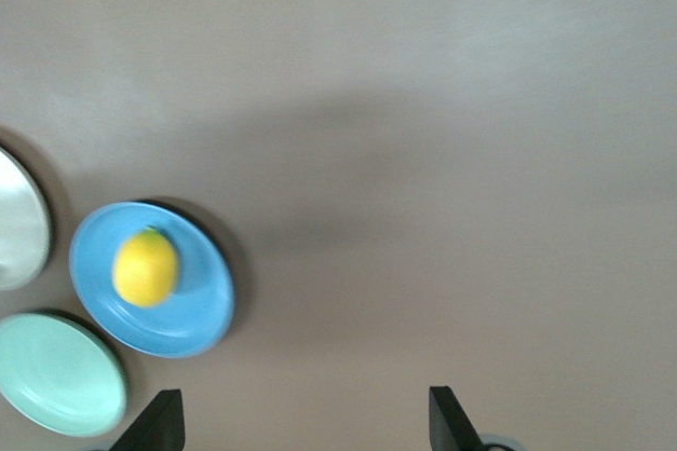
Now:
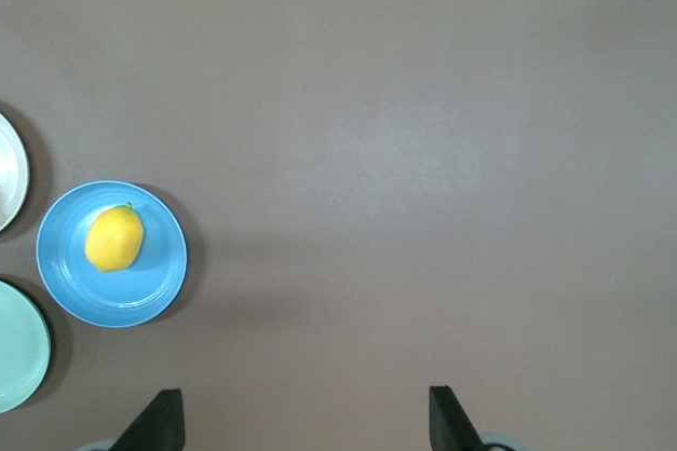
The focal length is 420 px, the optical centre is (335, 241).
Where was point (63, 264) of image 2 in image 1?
[106, 295]
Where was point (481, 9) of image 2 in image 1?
out of view
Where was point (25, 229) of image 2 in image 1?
[62, 258]
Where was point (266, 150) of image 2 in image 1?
[299, 126]
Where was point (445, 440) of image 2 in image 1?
on the gripper
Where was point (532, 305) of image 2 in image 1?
out of view
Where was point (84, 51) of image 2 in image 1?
[49, 38]
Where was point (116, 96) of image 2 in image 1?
[102, 90]
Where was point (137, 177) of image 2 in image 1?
[154, 187]
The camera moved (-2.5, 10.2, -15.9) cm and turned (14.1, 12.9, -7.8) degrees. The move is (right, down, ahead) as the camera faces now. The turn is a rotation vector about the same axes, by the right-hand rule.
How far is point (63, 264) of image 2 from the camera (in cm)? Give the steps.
Same point in image 1: (106, 295)
Lens distortion: small
Without the rotation = (106, 295) rotated by (-14.1, -12.9, 7.8) degrees = (-72, 378)
Disparity in x = -72 - 63 = -135 px
Pixels from centre = -72 - 335 = -407 px
Depth = (focal length * move right - pixels from centre * move ahead) / disparity = (420 * (-2.5) - (-407) * (-15.9)) / (-135) = (-1050 - 6471.3) / (-135) = -7521.3 / (-135) = 55.7 cm
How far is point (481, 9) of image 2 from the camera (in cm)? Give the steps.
Same point in image 1: out of view, so can't triangulate
Estimated depth ~ 55.7 cm
